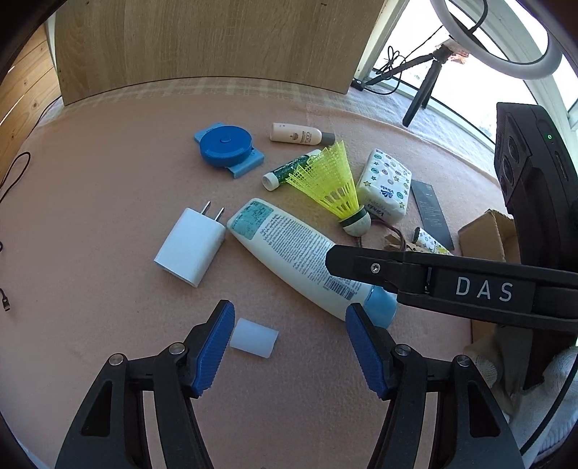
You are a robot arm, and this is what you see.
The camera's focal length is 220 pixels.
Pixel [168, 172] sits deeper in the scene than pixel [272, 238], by 1.0 inches.
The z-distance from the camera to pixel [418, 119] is 13.9 inches.
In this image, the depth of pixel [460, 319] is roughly 7.7 inches.
